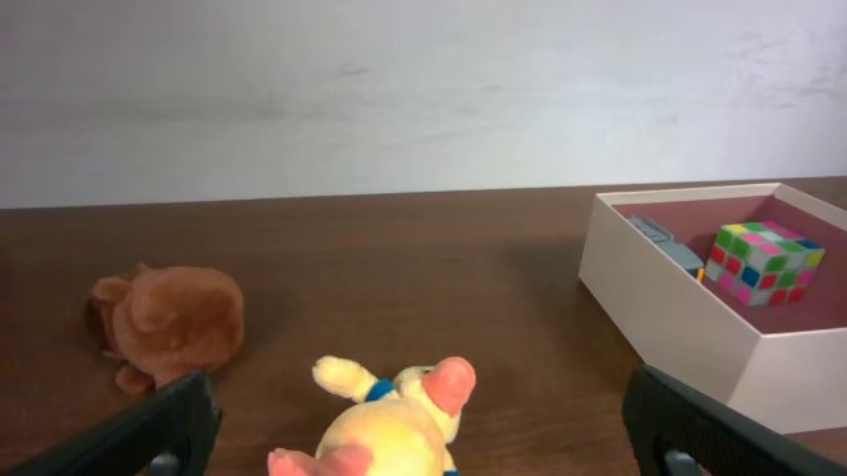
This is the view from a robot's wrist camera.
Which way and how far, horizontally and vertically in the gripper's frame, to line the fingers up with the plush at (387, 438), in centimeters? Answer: Shift 2 centimeters to the left and 10 centimeters down.
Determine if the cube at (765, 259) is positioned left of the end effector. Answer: no
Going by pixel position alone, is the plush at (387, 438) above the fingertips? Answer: No.
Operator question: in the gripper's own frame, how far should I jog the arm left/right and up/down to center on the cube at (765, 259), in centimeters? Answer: Aligning the claw with the cube at (765, 259) in gripper coordinates takes 29 centimeters to the right and 10 centimeters down.
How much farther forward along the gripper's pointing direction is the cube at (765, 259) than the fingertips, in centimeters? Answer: It's 25 centimeters.
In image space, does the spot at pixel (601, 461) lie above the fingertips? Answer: No.
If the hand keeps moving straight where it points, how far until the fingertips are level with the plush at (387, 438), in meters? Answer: 0.07 meters forward.
